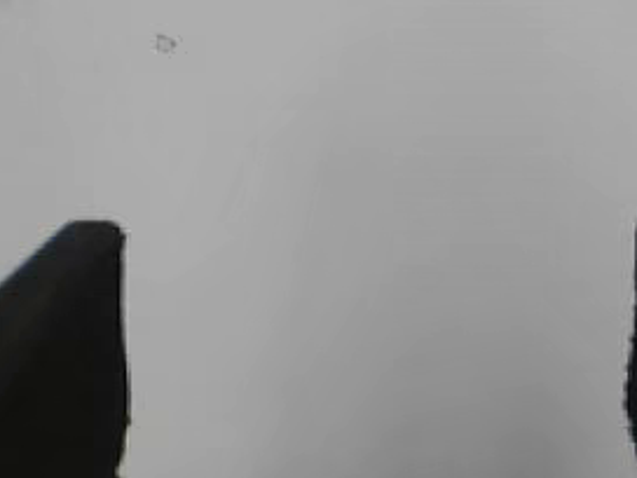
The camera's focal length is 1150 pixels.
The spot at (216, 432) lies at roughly 33.4 cm from the camera.
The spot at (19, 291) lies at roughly 10.3 cm from the camera.
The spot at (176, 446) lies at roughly 33.2 cm from the camera.
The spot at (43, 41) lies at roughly 39.6 cm from the camera.
